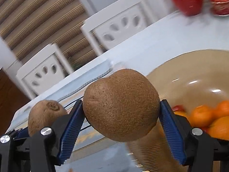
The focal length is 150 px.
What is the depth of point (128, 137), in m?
0.101
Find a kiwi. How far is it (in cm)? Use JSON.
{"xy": [121, 104], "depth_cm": 9.9}
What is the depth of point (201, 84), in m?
0.293
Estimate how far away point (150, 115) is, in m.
0.103
